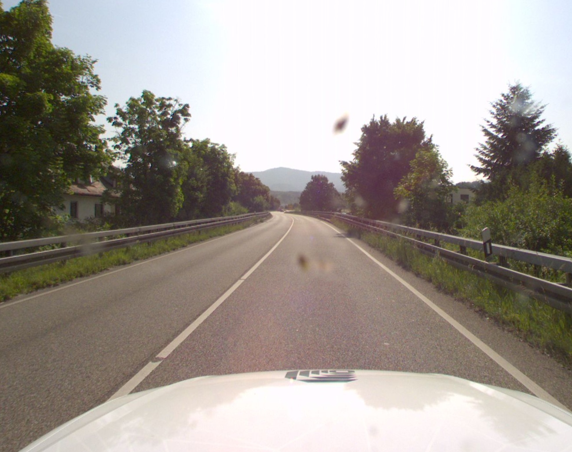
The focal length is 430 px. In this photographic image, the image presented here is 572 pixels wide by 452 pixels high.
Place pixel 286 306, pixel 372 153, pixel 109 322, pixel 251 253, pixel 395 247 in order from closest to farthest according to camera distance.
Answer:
pixel 109 322 → pixel 286 306 → pixel 395 247 → pixel 251 253 → pixel 372 153

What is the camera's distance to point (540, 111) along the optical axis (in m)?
39.6

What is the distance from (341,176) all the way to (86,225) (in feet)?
60.6

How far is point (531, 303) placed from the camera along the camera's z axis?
5455mm

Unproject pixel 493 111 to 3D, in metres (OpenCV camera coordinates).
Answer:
(21.49, -11.62, 42.19)

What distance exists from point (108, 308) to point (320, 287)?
378 cm

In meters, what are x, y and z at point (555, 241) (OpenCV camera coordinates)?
(5.47, 0.32, 8.31)

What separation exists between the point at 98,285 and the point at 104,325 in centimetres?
366

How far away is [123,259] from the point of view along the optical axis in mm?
13238

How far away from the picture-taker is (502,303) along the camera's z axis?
5.75 m

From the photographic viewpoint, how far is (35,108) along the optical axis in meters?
11.9

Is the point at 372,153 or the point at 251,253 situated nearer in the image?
the point at 251,253

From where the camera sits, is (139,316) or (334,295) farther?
(334,295)

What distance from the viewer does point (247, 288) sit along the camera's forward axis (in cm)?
846

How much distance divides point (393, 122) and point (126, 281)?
2509 centimetres

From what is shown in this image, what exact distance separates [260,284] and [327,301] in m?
2.05

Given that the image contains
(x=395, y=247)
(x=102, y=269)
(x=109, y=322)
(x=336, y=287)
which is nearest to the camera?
(x=109, y=322)

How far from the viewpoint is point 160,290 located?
27.7ft

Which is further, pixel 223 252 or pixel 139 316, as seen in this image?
pixel 223 252

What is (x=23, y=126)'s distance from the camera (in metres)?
11.2

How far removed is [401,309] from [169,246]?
42.6 feet

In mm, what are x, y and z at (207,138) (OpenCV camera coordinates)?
(-6455, -7291, 36170)

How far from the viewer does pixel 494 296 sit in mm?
6130
